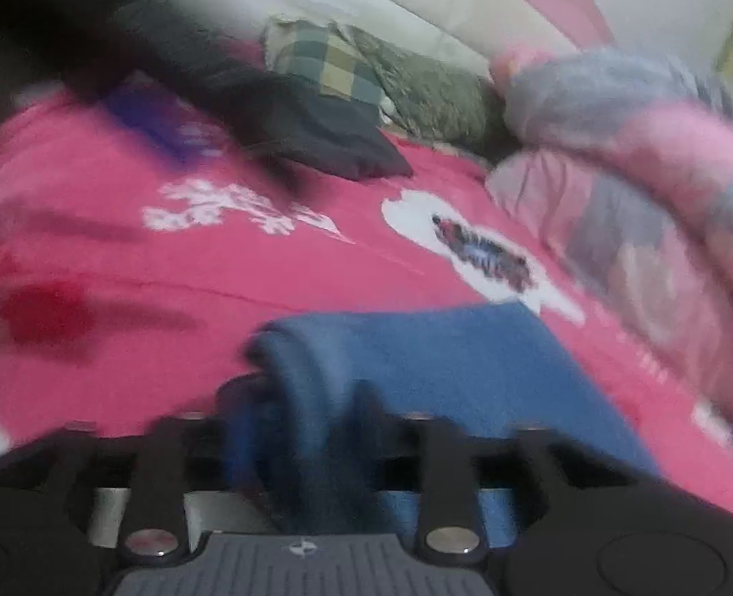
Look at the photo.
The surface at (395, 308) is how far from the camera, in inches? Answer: About 14.2 inches
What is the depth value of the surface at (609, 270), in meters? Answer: About 0.676 meters
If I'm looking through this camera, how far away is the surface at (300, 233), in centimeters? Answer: About 37.4 centimeters
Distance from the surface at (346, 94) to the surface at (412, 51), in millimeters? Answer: About 255 millimeters
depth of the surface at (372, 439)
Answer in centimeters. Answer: About 9.2 centimeters
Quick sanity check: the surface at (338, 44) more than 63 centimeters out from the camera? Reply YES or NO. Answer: YES
